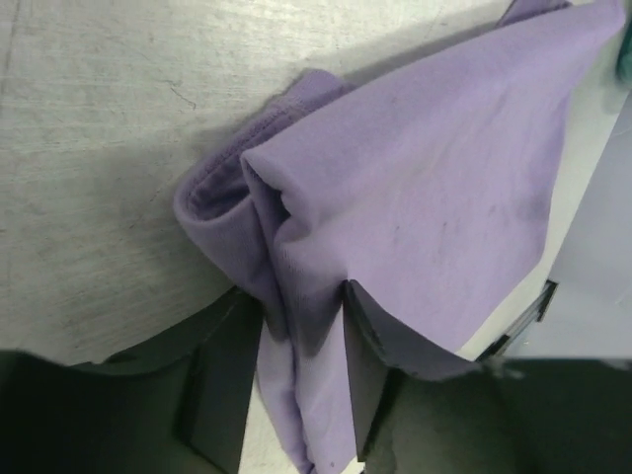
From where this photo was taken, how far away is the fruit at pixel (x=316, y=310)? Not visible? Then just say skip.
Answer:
skip
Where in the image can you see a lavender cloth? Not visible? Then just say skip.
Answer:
(x=425, y=197)
